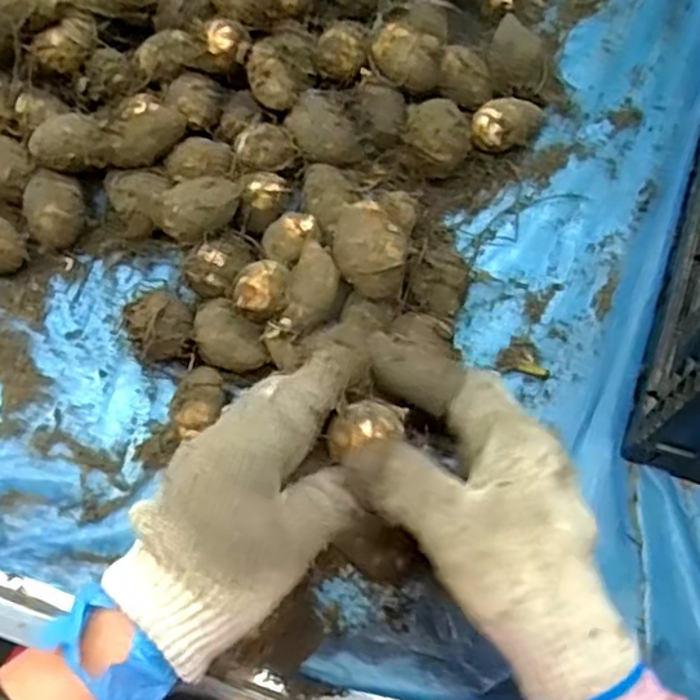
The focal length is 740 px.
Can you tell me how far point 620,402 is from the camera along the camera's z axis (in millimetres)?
463

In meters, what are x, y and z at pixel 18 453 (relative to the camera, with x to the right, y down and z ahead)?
(-0.208, 0.065, 0.469)

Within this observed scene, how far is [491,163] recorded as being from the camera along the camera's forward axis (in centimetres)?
52.0

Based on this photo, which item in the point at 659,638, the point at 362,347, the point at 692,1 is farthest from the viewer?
the point at 692,1

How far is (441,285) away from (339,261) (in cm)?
6.6

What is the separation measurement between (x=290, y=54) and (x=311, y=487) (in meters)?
0.316

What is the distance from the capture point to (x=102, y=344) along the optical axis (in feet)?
1.620

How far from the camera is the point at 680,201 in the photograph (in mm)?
502

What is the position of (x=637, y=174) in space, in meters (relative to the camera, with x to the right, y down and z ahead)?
(0.203, -0.123, 0.525)

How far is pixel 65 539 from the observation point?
45.4 centimetres

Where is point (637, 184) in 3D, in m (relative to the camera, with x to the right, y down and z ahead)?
(0.201, -0.115, 0.522)

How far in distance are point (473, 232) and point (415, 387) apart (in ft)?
0.706

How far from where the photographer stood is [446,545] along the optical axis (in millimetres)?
291

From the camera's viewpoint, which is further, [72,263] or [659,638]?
[72,263]

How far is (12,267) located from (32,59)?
134 mm

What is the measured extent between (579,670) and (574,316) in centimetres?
26.7

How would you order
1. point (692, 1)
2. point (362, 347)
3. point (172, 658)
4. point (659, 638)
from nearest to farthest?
point (172, 658), point (362, 347), point (659, 638), point (692, 1)

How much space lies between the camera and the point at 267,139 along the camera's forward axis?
48.8 centimetres

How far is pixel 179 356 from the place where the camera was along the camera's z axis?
1.517 ft

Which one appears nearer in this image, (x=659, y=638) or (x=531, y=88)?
(x=659, y=638)

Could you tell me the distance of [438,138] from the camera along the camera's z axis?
0.485 metres

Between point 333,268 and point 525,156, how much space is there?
176 millimetres
